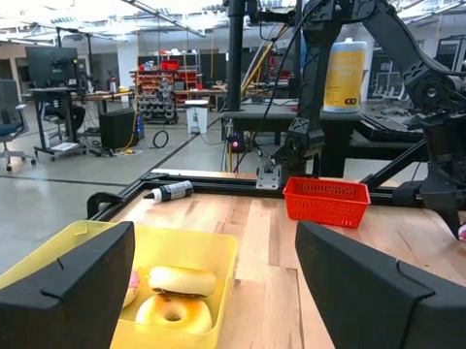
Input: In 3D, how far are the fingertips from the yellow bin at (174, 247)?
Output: 36.6 centimeters
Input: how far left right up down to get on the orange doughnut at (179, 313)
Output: Left: 2.2 centimeters, then down: 20.4 centimeters
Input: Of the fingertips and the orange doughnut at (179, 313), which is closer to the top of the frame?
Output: The fingertips
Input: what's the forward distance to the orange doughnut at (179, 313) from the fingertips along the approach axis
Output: 17.7 centimeters
